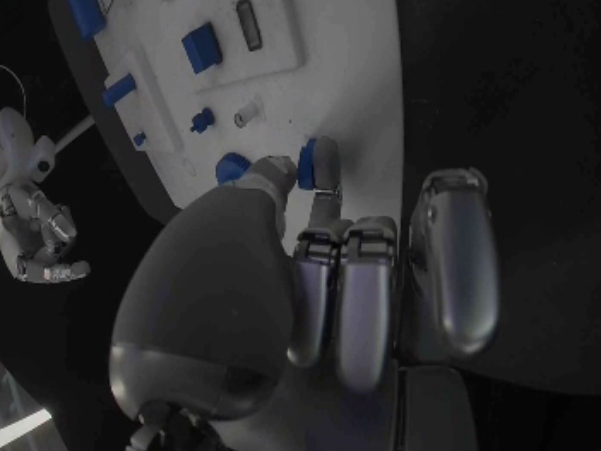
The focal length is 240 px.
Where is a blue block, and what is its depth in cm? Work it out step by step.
Position in the image: (202, 48)
Edge pixels: (195, 30), (210, 66)
Apparent span = sqrt((210 - 195)^2 + (66 - 30)^2) = 39 px
True span ≈ 2.1 cm
Distance = focal length * true span / apparent span = 240 * 2.1 / 39 = 12.9 cm
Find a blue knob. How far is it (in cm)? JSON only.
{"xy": [204, 119], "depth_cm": 19.8}
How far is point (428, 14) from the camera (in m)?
0.080
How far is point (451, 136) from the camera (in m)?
0.102
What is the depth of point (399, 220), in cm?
14.5
